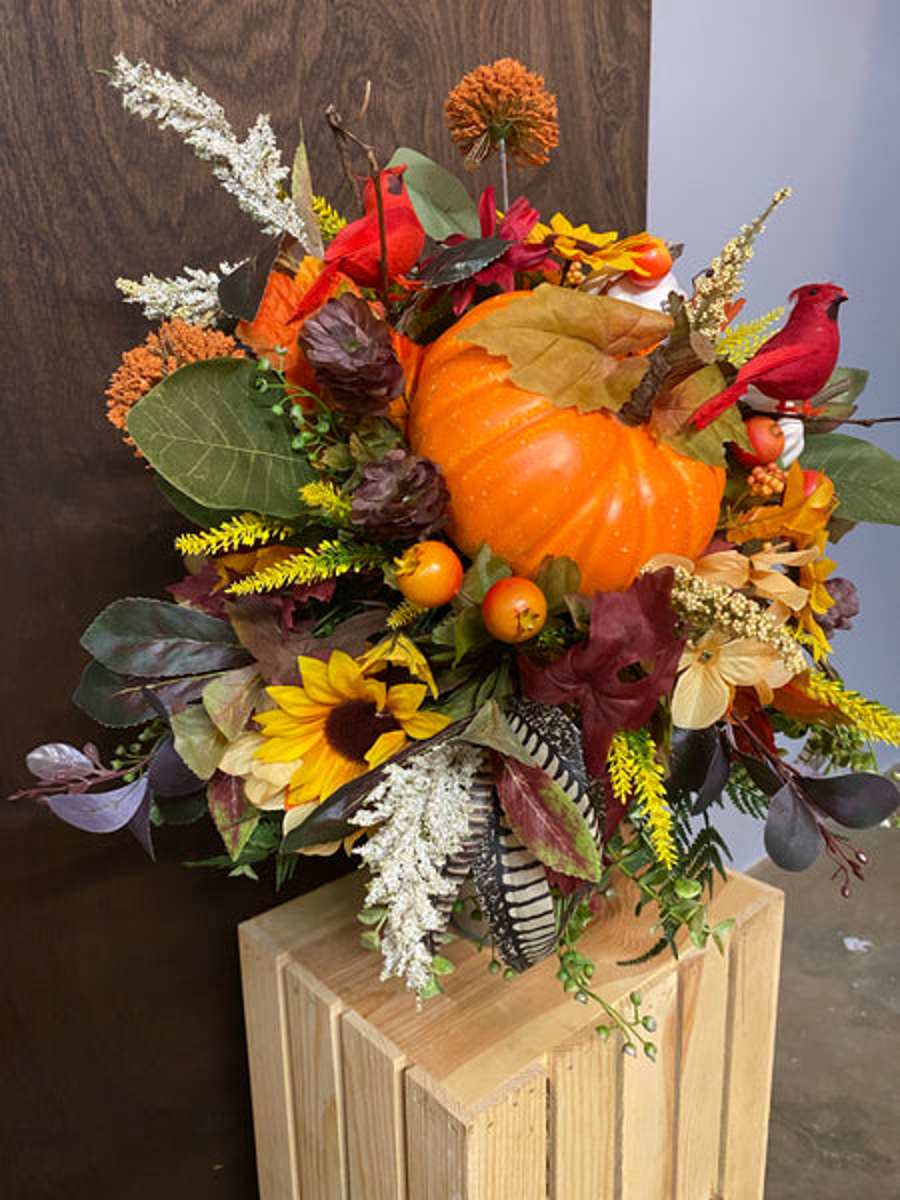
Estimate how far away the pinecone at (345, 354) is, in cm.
57.3
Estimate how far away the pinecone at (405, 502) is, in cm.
58.2
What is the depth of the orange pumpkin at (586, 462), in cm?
59.7
